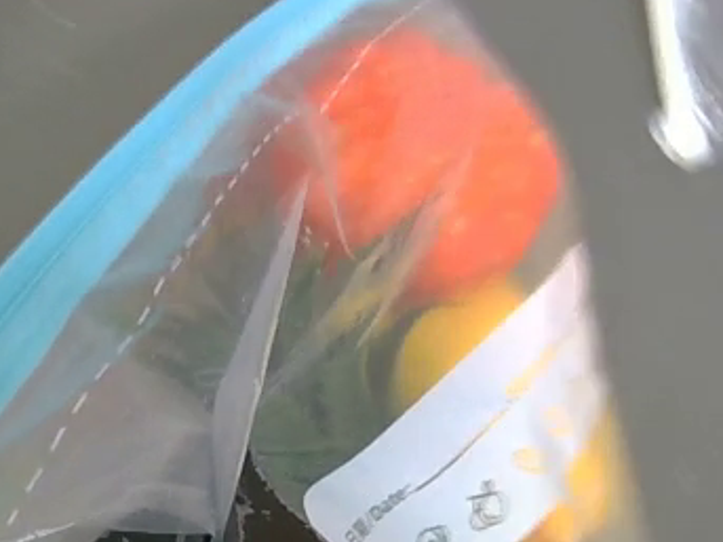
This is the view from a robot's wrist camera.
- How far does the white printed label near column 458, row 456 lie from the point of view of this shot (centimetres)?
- Its depth is about 18.0 cm.
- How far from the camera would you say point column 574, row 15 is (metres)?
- 0.364 m or so.
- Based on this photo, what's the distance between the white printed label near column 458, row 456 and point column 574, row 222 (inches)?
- It's about 7.7 in.
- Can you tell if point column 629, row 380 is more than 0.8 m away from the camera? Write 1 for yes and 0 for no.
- 0
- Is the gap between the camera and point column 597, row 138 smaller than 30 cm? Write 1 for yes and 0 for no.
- 0
